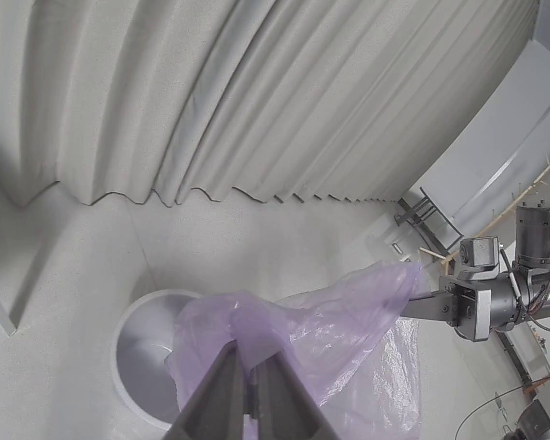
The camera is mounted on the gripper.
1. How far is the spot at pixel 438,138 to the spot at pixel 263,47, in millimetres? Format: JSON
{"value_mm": 2369}
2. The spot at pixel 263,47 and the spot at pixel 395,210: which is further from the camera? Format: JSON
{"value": "spot at pixel 395,210"}
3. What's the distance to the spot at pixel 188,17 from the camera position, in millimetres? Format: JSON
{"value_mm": 442}
